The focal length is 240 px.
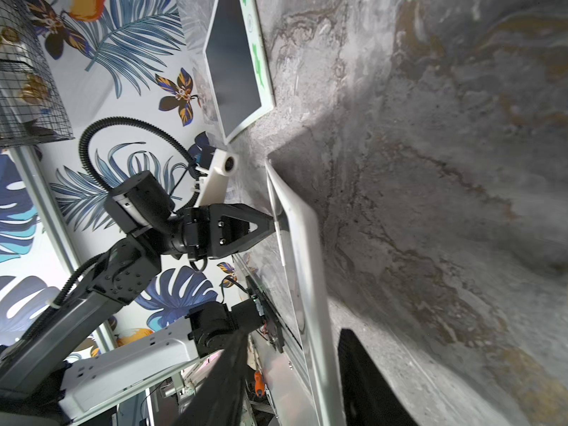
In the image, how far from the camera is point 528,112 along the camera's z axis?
0.073 meters

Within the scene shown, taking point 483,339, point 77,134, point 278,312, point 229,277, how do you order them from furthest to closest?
1. point 229,277
2. point 77,134
3. point 278,312
4. point 483,339

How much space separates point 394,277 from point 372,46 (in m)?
0.125

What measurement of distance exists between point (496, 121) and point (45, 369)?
54.5 centimetres

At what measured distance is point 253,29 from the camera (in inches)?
9.12

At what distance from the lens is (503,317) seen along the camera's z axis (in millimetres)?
96

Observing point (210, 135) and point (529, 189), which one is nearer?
point (529, 189)

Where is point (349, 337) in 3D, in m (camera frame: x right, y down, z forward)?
(0.022, 0.038, 0.078)

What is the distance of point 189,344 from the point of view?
1.474ft

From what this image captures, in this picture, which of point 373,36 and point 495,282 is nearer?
point 495,282

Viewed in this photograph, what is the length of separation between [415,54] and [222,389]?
0.447ft

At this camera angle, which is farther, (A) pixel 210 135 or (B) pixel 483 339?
(A) pixel 210 135

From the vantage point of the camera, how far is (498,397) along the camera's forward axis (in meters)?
0.106

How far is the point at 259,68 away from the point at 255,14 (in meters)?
0.042

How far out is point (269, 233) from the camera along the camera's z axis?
31.3cm

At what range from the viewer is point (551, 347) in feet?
0.272

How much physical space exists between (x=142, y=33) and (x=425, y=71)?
2.548 ft

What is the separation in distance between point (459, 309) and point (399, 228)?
46mm

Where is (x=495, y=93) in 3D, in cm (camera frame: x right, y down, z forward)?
(7.5, -3.9, 7.9)

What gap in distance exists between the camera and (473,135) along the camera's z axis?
0.089 m

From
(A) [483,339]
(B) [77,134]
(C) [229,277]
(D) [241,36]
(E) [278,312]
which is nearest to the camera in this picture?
(A) [483,339]

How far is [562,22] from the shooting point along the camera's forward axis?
0.201ft

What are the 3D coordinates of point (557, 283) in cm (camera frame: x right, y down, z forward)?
(9.5, 2.3, 7.7)
